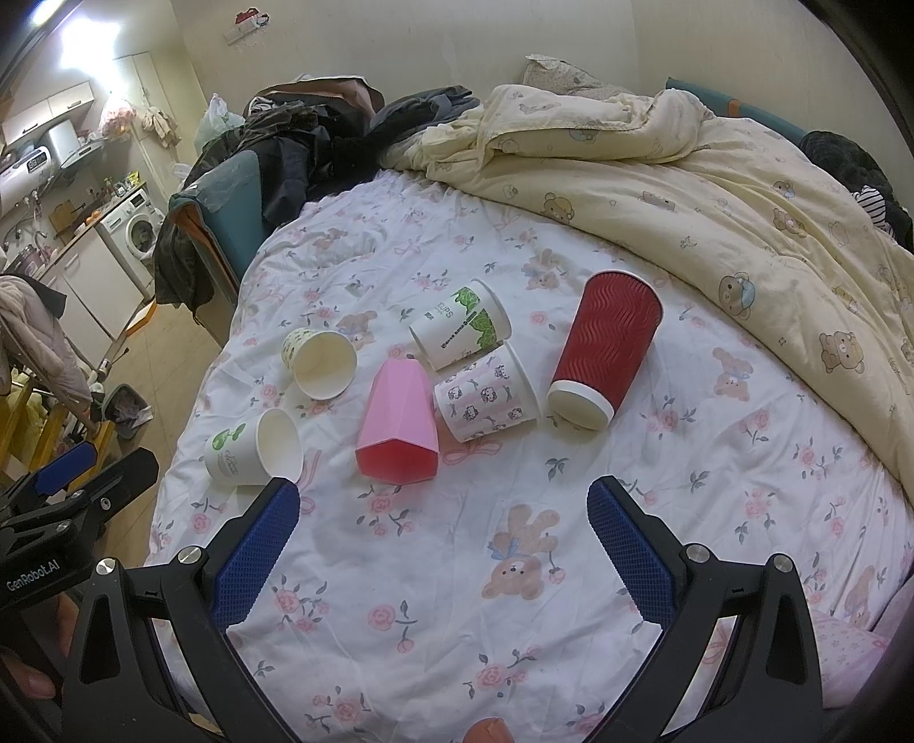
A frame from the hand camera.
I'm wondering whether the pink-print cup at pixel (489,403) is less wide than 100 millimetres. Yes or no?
yes
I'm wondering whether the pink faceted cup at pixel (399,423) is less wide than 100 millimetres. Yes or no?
yes
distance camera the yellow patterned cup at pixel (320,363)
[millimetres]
337 millimetres
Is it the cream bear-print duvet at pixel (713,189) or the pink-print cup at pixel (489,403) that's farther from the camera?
the cream bear-print duvet
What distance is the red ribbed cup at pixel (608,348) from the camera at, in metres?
0.266 metres
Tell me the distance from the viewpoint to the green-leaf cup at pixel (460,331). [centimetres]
32.1 centimetres
